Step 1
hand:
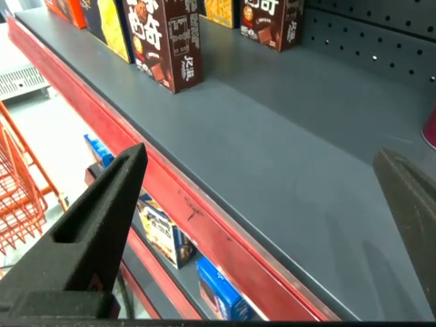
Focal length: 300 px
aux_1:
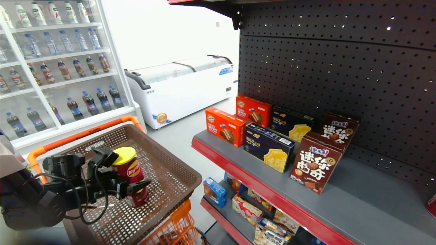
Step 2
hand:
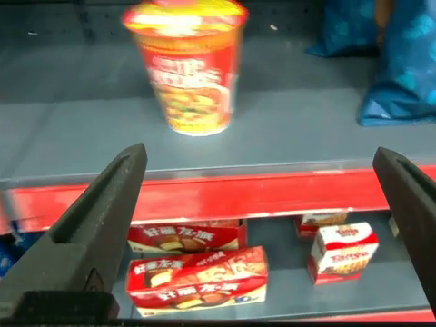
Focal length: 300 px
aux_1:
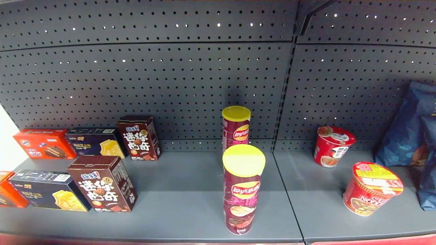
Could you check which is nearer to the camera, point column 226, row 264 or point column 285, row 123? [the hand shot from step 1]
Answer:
point column 226, row 264
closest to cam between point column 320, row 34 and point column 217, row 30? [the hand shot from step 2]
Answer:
point column 217, row 30
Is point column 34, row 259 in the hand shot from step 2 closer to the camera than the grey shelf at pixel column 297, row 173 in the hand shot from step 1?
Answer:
yes
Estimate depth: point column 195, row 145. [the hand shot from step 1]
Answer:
around 312 mm
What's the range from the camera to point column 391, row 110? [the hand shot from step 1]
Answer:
around 332 mm
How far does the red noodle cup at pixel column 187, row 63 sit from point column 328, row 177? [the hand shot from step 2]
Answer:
around 157 mm
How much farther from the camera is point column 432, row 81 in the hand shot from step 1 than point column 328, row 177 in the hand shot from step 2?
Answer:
92 mm
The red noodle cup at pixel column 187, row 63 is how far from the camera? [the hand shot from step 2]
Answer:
around 247 mm
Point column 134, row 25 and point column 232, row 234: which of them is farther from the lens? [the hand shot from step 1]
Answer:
point column 134, row 25
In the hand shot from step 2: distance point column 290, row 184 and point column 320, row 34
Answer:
around 287 mm
